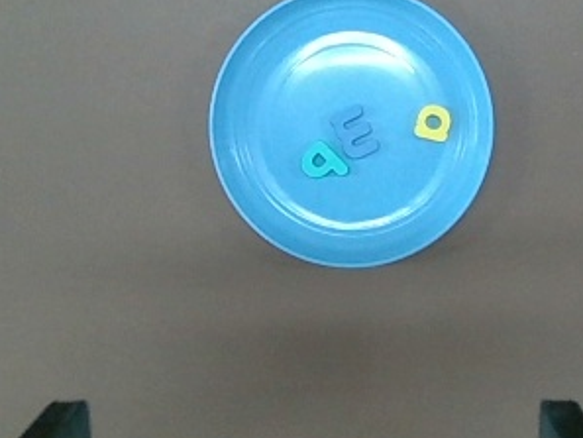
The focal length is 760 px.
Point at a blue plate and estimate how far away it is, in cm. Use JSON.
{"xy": [352, 112], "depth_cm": 54.8}
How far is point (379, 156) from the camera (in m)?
0.551
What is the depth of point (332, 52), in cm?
54.6
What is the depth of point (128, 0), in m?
0.551
